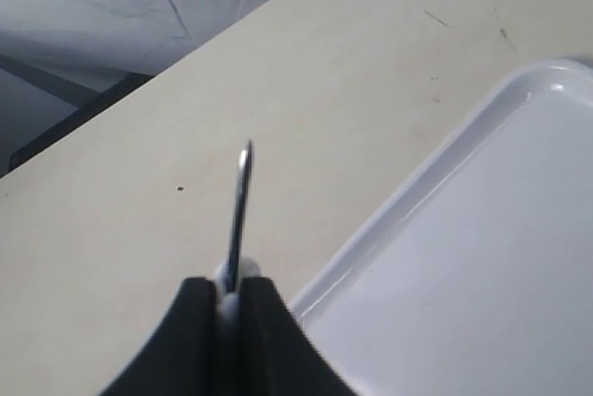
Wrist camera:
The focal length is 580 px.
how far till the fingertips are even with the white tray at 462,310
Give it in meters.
0.176 m.
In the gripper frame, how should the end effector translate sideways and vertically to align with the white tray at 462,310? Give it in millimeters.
133 mm to the right and 120 mm down.
